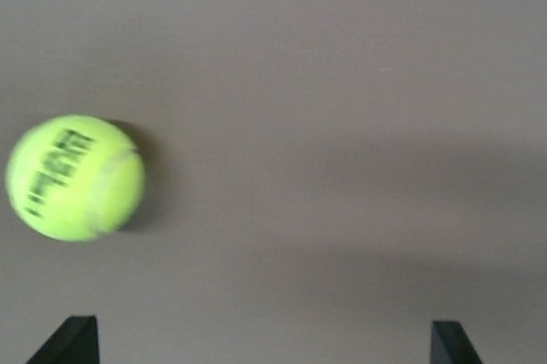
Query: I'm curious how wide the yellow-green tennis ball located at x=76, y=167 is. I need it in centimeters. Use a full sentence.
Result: To grasp the yellow-green tennis ball located at x=76, y=167, the gripper must open about 6.8 centimeters.
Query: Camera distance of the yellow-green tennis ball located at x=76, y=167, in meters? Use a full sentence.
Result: Along the camera's viewing axis, the yellow-green tennis ball located at x=76, y=167 is 0.277 meters out.
